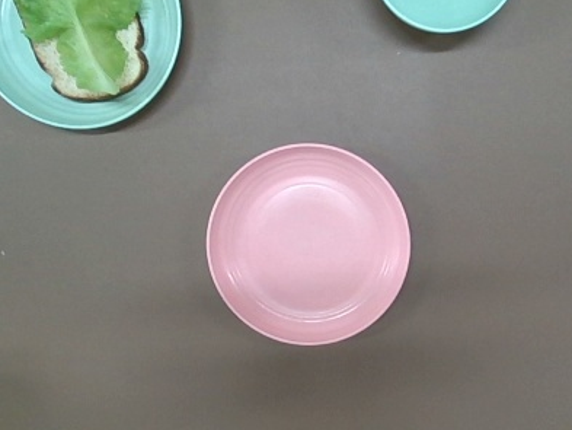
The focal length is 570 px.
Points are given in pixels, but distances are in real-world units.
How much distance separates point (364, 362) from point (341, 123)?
24.6 centimetres

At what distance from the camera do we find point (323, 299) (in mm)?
572

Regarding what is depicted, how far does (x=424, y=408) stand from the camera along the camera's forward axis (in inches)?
22.63

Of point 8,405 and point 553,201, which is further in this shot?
point 8,405

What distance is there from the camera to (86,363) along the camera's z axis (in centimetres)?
60.4

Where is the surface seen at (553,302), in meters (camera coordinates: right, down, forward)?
(0.276, 0.090, 0.553)

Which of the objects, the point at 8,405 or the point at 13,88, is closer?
the point at 13,88

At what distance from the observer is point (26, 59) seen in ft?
1.884

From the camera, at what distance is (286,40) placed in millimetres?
557

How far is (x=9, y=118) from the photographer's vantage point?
58.8cm

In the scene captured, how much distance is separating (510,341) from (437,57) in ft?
0.974

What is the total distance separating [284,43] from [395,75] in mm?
111

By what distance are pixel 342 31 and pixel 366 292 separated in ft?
0.839

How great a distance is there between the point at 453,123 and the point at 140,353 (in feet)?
1.304

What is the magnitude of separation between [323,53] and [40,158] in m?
0.300

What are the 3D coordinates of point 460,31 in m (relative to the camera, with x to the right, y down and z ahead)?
(0.169, -0.177, 0.541)

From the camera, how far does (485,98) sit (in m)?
0.543

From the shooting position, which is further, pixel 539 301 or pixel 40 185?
pixel 40 185

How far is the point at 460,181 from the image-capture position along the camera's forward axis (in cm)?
55.2

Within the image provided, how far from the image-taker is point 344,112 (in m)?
0.558

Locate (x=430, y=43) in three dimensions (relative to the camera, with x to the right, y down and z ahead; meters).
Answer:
(0.140, -0.166, 0.544)
